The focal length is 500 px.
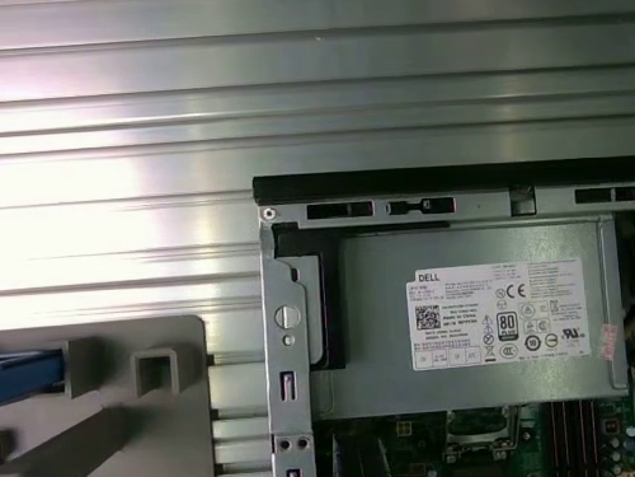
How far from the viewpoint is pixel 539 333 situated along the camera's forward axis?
21.2 cm

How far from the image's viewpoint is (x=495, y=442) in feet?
1.11

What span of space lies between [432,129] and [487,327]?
211 mm

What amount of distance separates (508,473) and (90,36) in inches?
17.47

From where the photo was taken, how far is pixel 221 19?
1.282 ft

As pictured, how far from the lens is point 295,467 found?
0.19m

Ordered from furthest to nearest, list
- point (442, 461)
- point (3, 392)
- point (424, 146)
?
point (424, 146) → point (442, 461) → point (3, 392)

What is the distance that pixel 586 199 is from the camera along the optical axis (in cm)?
20.9

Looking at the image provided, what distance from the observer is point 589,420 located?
341 mm

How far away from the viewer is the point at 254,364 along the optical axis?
0.36m

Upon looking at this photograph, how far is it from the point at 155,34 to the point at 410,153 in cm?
21.3

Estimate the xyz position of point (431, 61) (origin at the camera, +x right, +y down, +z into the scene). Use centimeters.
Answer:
(8.7, -13.5, 39.0)

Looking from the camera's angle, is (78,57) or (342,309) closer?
(342,309)

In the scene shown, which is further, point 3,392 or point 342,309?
point 3,392

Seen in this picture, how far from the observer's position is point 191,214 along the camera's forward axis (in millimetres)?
376

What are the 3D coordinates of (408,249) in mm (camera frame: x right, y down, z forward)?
(39, 5, 214)

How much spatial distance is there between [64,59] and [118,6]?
0.06 metres

